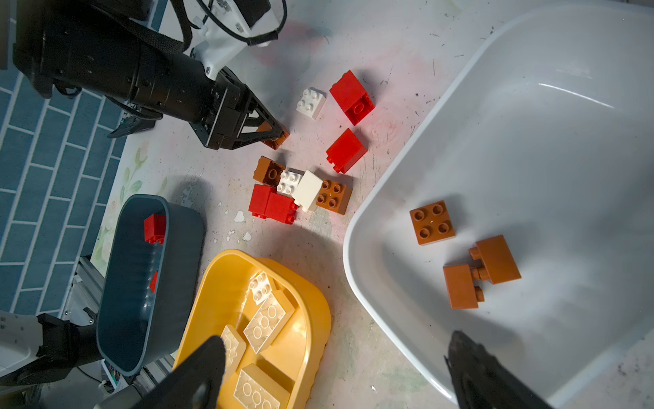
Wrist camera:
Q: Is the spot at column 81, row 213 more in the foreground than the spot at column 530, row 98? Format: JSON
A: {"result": false}
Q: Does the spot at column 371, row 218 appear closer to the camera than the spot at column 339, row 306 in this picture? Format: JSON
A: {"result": true}
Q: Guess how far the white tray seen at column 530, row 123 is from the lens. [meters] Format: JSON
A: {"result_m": 0.204}
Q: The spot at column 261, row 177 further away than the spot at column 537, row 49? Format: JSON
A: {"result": true}
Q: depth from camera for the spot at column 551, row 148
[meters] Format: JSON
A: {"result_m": 0.195}
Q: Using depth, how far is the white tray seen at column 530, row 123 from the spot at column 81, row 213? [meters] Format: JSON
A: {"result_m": 0.920}
